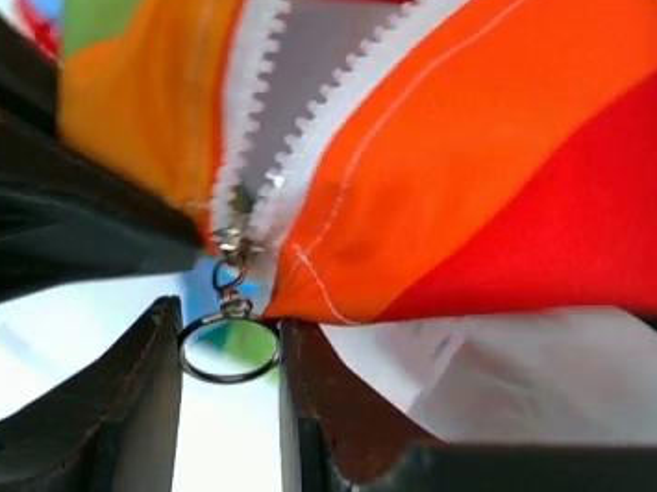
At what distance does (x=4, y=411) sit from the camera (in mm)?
434

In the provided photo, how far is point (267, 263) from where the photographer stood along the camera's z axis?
13.7cm

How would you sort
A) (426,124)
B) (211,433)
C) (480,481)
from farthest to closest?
(211,433)
(426,124)
(480,481)

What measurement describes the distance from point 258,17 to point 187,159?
1.17 inches

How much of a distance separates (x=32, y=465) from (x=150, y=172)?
0.255ft

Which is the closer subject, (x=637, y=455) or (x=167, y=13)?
(x=637, y=455)

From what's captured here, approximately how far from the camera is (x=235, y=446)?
1.186 feet

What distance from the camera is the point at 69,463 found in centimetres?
6.4

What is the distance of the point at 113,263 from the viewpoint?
0.144 m

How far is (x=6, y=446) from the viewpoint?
2.80 inches

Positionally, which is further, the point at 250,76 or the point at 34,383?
the point at 34,383

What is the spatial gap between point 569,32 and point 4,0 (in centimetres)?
31.4

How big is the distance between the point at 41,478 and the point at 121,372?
0.140 feet

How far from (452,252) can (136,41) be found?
2.64 inches

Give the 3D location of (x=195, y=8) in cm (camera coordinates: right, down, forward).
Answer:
(-2.4, -4.2, 12.6)

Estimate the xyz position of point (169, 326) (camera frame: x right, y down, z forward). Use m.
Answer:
(-0.028, 0.014, 0.124)

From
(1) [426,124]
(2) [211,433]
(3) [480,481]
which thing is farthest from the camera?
(2) [211,433]

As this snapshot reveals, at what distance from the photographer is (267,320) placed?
0.141m

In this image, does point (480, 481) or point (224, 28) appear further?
point (224, 28)

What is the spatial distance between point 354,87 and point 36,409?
7.3 centimetres

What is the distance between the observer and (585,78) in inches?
5.34

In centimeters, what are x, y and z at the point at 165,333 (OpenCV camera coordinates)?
(-2.7, 1.5, 11.9)

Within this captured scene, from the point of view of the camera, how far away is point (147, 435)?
10.1 centimetres
